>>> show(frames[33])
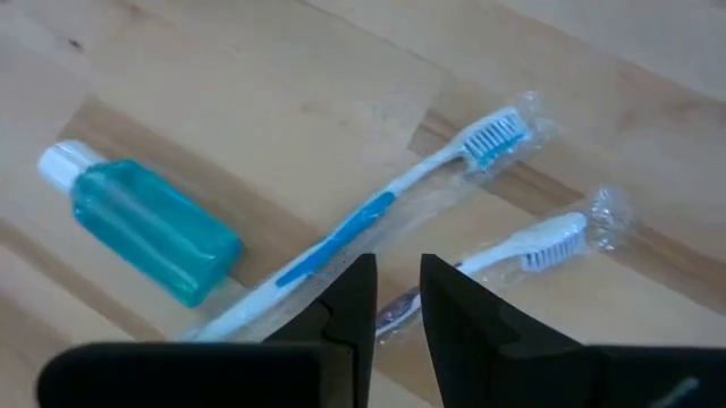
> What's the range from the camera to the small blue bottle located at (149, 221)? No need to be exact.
15 cm
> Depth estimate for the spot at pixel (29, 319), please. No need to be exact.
16 cm
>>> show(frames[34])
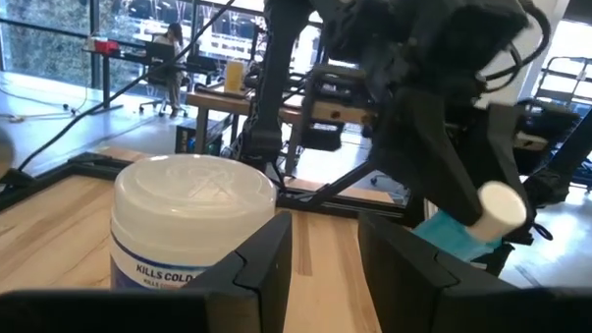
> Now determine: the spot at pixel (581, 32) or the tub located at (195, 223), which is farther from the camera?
the spot at pixel (581, 32)
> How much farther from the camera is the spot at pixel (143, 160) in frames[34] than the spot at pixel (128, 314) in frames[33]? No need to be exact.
6 cm
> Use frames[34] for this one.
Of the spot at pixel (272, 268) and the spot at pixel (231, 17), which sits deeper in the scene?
the spot at pixel (231, 17)
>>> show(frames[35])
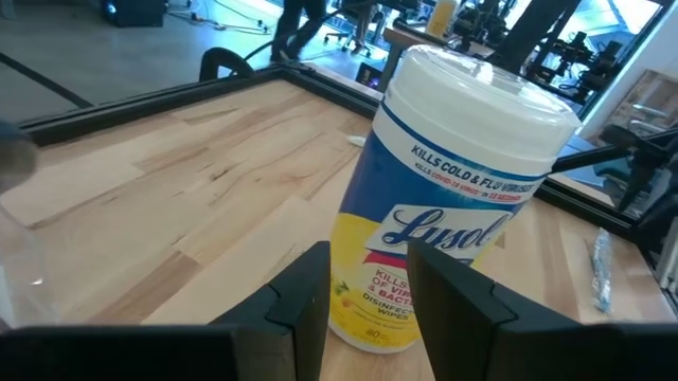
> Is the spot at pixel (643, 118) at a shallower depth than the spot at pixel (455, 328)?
no
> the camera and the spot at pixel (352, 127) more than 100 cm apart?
no
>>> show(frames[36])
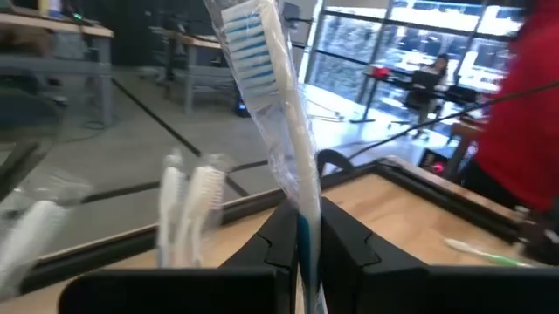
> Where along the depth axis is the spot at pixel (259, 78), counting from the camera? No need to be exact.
9 cm
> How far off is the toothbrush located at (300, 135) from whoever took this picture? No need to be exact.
9 cm
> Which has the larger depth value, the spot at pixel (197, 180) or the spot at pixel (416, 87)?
the spot at pixel (416, 87)
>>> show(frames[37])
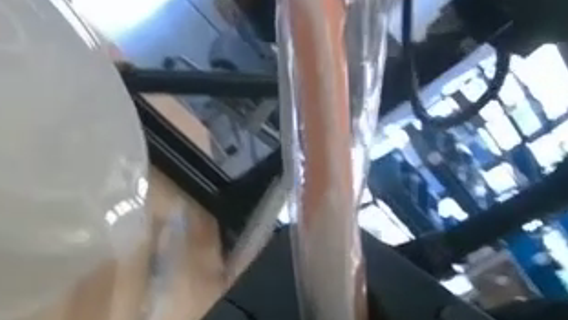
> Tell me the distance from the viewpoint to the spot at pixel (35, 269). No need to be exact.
10 cm
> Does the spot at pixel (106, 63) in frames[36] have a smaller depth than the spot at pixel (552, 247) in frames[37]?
yes
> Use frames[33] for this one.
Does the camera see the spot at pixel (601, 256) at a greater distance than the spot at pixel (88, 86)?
no
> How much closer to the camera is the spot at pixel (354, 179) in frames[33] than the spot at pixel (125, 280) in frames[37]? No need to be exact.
31 cm
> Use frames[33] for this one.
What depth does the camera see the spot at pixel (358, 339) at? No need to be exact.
6 cm
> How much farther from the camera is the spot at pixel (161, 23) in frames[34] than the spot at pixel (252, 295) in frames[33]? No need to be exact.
395 cm
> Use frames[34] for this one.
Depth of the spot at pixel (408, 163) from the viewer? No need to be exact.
19 cm
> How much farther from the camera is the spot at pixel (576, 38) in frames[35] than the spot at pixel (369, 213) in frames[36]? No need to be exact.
145 cm
